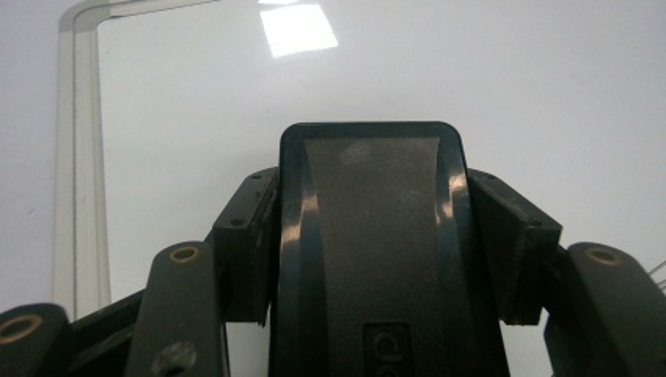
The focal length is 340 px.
What depth would a depth sensor at the camera report for the black eraser seen at (369, 236)?
A: 4.5 cm
B: 7.4 cm
C: 12.2 cm
B

Estimate the camera's range to the point at (429, 299).
A: 4.3 cm
B: 6.9 cm
C: 2.6 cm
B

How far does the camera sit from the point at (255, 204)?
A: 4.1 cm
B: 7.4 cm
B

Determine whether the point at (362, 175) is positioned at a distance of less than 10 cm from the camera.
A: Yes
B: No
A

What depth does the camera see the point at (522, 222) at?
A: 6.5 cm
B: 11.3 cm
C: 3.8 cm
D: 19.7 cm
A

